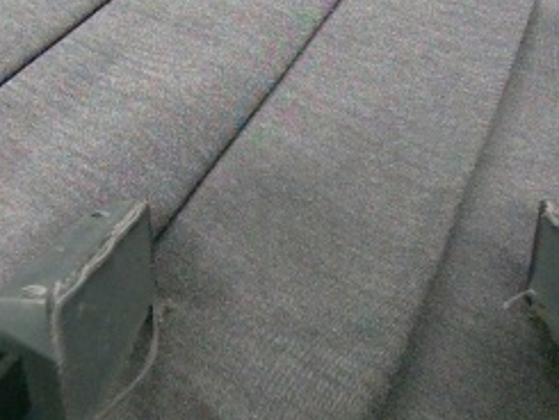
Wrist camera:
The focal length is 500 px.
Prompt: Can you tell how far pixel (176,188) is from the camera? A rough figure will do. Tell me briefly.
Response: From the lens, pixel (176,188) is about 102 millimetres away.

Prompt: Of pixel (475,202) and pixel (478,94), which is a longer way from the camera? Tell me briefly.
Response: Between pixel (475,202) and pixel (478,94), the more distant from the lens is pixel (478,94).

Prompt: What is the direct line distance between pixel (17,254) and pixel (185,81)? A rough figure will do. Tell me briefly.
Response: The distance from pixel (17,254) to pixel (185,81) is 52 millimetres.

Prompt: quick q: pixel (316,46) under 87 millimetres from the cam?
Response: No

